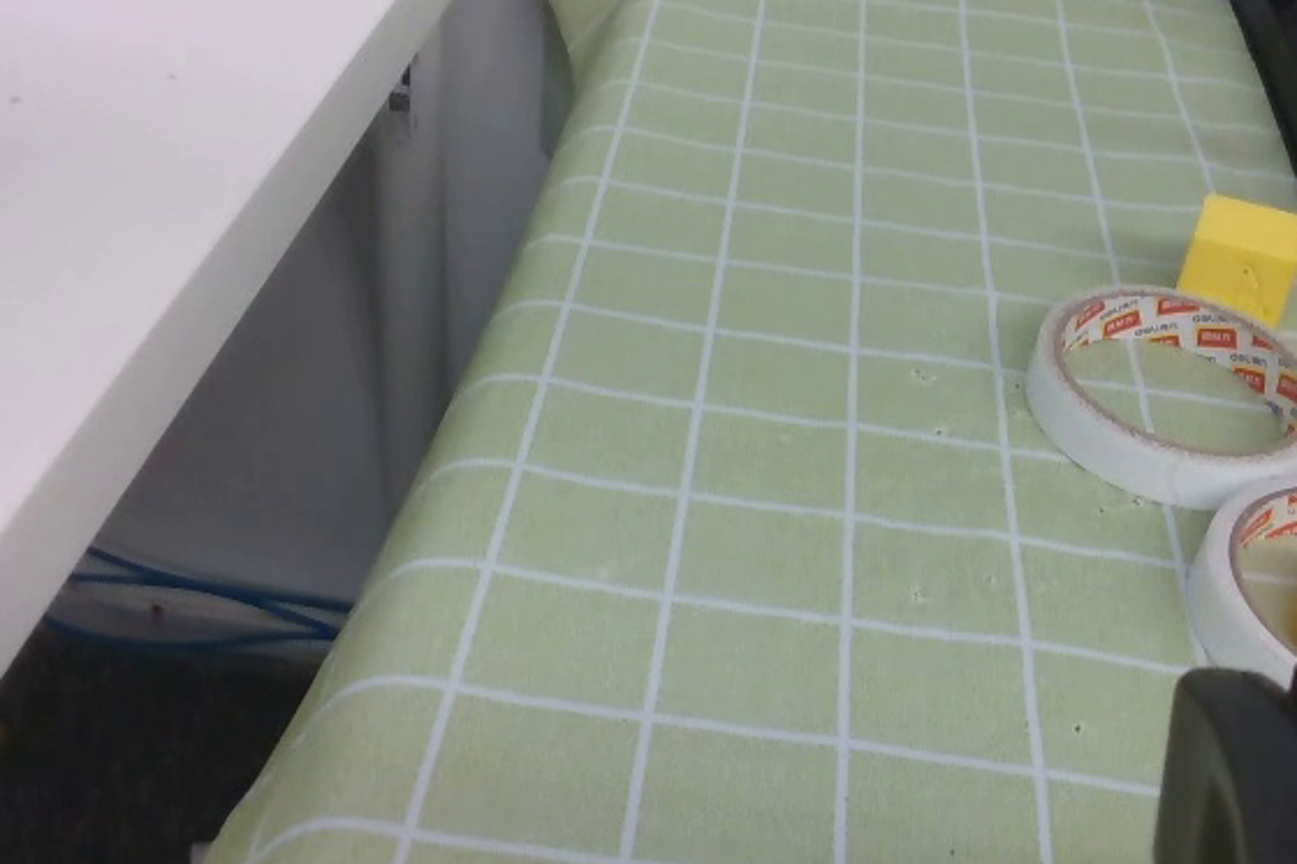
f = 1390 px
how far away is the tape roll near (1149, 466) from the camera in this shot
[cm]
Somewhere near 42.3 centimeters.

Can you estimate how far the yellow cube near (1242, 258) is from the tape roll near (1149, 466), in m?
roughly 0.099 meters

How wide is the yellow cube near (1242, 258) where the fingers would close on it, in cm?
Somewhere near 3.4 centimeters.

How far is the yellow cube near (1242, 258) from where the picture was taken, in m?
0.476 meters or so.

